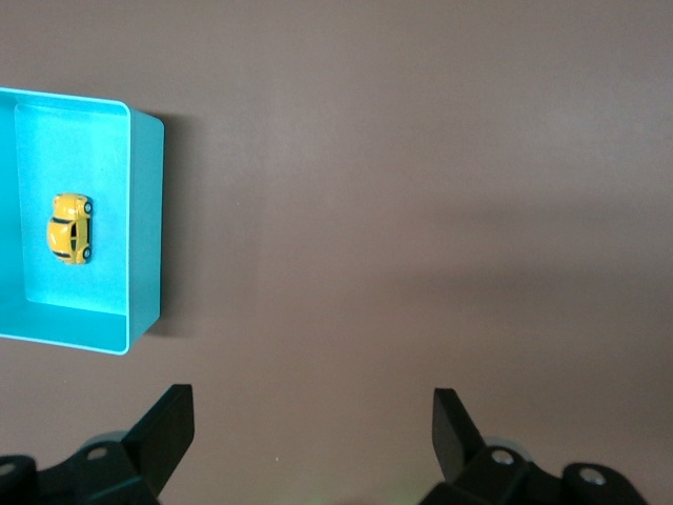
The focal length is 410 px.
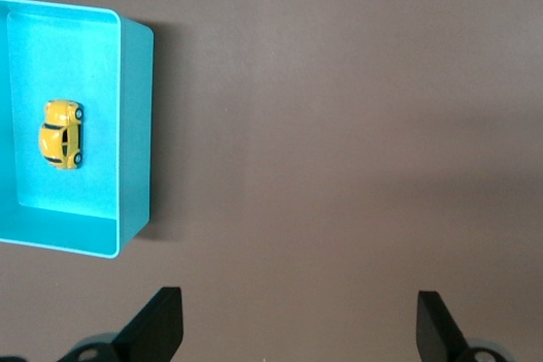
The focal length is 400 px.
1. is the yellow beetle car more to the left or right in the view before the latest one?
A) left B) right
A) left
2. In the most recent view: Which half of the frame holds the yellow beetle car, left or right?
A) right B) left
B) left
